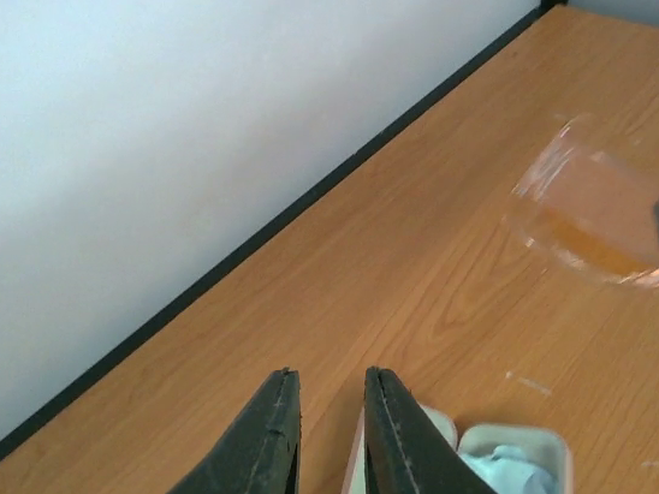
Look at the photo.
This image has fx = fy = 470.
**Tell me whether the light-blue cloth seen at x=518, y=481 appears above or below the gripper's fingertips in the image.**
Below.

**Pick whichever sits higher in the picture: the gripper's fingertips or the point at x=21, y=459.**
The gripper's fingertips.

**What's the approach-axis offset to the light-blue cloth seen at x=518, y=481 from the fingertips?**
13.0 cm.

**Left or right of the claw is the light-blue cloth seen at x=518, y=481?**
Right.

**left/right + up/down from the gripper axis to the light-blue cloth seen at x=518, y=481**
12.0 cm right, 19.8 cm down.

